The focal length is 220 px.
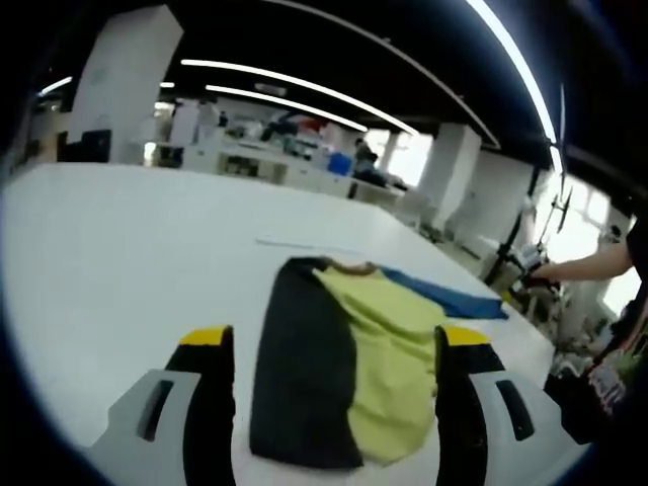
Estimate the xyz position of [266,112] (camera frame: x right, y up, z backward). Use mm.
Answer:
(-1874, 3520, -5166)

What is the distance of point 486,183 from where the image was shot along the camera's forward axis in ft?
12.213

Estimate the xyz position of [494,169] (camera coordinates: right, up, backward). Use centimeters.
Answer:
(354.4, 148.0, -355.9)

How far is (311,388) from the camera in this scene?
182 millimetres

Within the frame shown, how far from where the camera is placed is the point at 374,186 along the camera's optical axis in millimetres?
2637

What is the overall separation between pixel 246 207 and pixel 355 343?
518 mm

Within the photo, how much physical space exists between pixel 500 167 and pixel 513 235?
4.208m

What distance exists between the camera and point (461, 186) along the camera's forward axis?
3755mm

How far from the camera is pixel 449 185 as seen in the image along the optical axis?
3610 millimetres

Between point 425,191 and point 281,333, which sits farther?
point 425,191

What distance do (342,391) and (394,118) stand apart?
5.709 m

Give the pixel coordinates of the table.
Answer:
(132, 243)

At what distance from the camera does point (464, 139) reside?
331.5 centimetres

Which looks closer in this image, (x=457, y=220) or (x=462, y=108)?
(x=462, y=108)

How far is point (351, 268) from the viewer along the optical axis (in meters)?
0.440

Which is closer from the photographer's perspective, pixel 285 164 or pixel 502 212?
pixel 285 164

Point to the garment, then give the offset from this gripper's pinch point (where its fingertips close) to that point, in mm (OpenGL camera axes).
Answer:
[344, 365], offset (16, -100, -97)

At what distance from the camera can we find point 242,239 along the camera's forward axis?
1.418 ft

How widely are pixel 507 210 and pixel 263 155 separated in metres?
4.465
